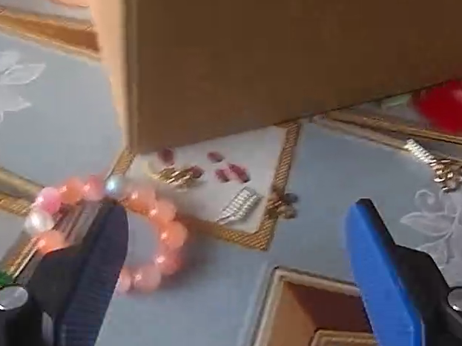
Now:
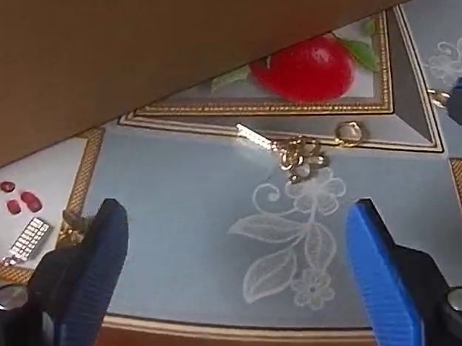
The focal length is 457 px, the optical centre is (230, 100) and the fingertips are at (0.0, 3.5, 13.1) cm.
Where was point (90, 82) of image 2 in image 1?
[291, 83]
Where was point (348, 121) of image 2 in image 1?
out of view
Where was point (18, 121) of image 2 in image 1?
[231, 104]
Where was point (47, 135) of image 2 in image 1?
[251, 120]
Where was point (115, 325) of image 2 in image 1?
[313, 284]
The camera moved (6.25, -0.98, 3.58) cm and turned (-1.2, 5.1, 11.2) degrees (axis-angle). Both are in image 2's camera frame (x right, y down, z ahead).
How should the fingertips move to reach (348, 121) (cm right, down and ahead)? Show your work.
Match in image 1: out of view, so can't triangulate
Depth ~ 18.1 cm
Right of the camera = (x - centre x) * depth / focal length = (348 - 230) * 18.1 / 457 = 4.7 cm
Down from the camera = (y - centre y) * depth / focal length = (121 - 100) * 18.1 / 457 = 0.8 cm
Offset = (right, down, depth) - fingertips = (4.7, 0.8, 18.1) - (0.0, 3.5, 13.1) = (4.7, -2.7, 5.0) cm
Between the fingers? no
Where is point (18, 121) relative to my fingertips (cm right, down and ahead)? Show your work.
Match in image 1: (231, 104)
Lens distortion: too large to triangulate
Depth ~ 14.3 cm
Right of the camera ~ -7.2 cm
Down from the camera ~ 0.7 cm
Offset = (right, down, depth) - fingertips = (-7.2, 0.7, 14.3) - (0.0, 3.5, 13.1) = (-7.2, -2.8, 1.2) cm
Between the fingers? no
